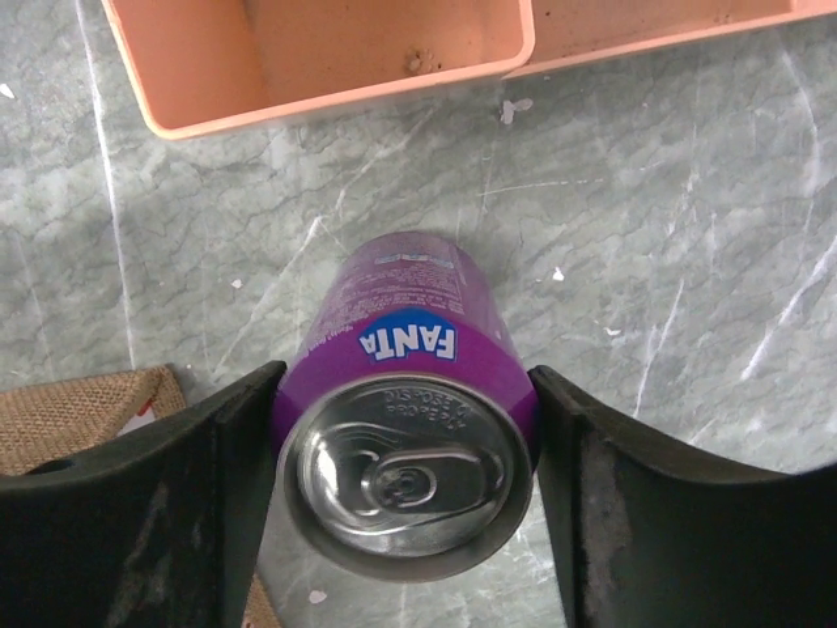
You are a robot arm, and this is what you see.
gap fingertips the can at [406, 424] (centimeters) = 4.5
